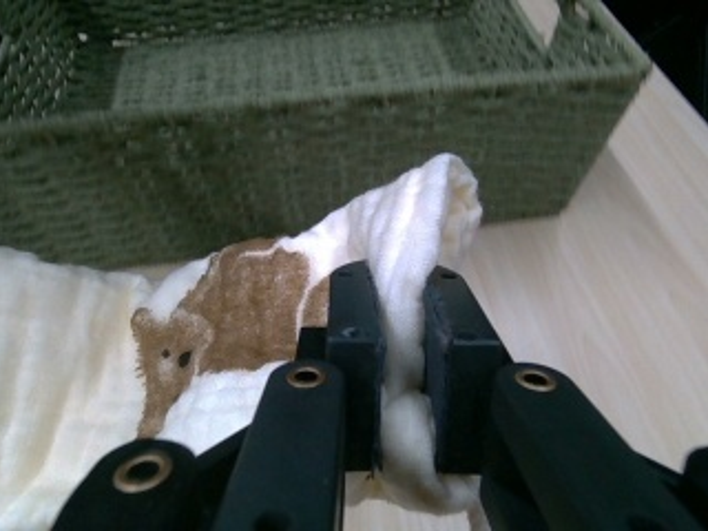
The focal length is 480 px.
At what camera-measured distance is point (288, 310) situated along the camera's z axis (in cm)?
9.6

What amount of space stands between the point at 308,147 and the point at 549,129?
0.13 m

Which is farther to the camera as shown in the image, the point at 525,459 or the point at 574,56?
the point at 574,56

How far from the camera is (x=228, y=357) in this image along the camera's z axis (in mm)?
92

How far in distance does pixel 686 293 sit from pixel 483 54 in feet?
0.88

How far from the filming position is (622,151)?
0.38m

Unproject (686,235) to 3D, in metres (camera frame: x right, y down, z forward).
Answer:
(0.228, -0.020, 0.332)

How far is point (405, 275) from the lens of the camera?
91 millimetres

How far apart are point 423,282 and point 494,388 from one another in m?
0.03

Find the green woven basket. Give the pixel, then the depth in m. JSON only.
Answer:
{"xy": [262, 142], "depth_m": 0.242}

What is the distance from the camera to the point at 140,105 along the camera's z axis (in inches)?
15.91

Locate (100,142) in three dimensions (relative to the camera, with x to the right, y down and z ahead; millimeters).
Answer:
(-120, -58, 224)

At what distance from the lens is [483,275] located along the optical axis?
31.2 centimetres

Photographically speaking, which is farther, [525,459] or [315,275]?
[315,275]

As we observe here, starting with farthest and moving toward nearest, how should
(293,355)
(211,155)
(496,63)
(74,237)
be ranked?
1. (496,63)
2. (74,237)
3. (211,155)
4. (293,355)

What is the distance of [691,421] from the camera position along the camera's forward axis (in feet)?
0.86

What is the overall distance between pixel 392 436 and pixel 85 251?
10.84 inches

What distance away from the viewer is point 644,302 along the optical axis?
0.30 m
